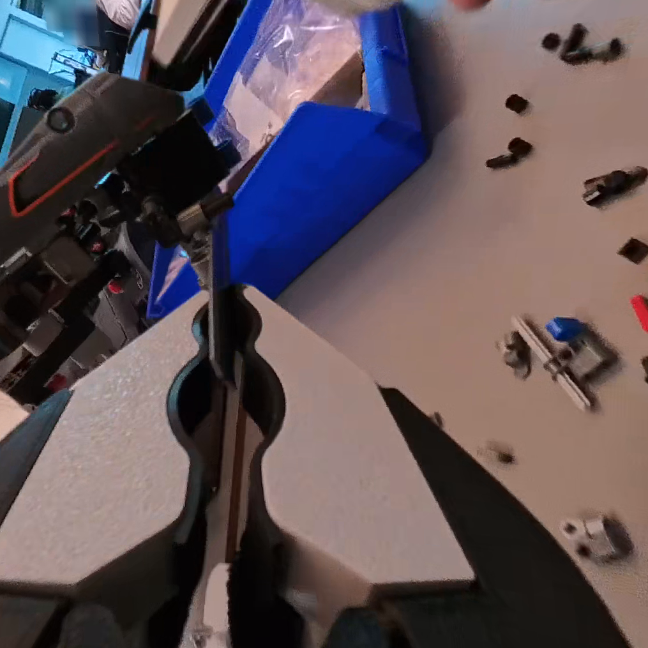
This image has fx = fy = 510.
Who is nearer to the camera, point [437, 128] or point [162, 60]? point [162, 60]
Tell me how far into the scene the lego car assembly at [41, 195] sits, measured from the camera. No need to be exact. approximately 6 inches
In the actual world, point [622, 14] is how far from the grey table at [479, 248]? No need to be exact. approximately 5 inches
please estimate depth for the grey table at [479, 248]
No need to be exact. approximately 12 inches
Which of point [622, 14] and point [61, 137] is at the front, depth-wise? point [61, 137]
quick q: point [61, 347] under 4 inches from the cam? no
